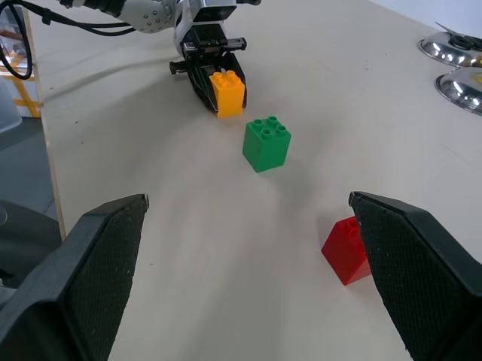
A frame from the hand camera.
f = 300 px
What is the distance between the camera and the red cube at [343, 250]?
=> approximately 0.204 m
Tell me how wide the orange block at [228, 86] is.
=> approximately 0.033 m
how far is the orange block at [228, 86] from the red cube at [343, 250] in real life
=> approximately 0.209 m
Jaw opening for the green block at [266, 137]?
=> approximately 0.048 m
